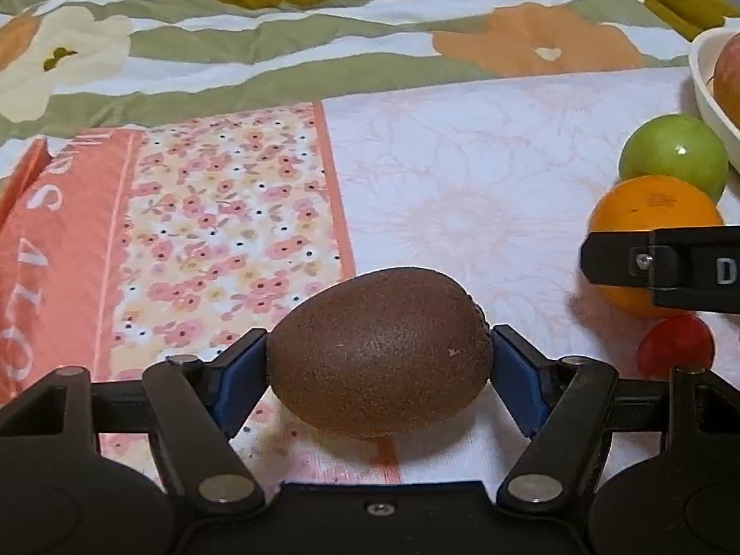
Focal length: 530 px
In a depth map from this camera where larger values mean farther, would the brown kiwi at pixel x=391, y=351 have a smaller value than the green fruit at pixel x=679, y=145? yes
If the small orange mandarin at pixel x=648, y=202 gets towed away from the middle of the image, which side goes first, left or right? right
Turn the picture a quarter turn counterclockwise: would the small orange mandarin at pixel x=648, y=202 be above or below the brown kiwi at pixel x=391, y=351? above
If the brown kiwi at pixel x=391, y=351 and the green fruit at pixel x=679, y=145 were towed in a line straight toward the camera, would the brown kiwi at pixel x=391, y=351 be in front? yes
If the aim is to nudge the green fruit at pixel x=679, y=145 so it ends up nearer the brown kiwi at pixel x=391, y=351, should the gripper contact the green fruit at pixel x=679, y=145 on its left or right side from the camera's perspective? right
Hit the green fruit at pixel x=679, y=145 sideways toward the nearest side edge of the frame. Which way is that, left or right? right
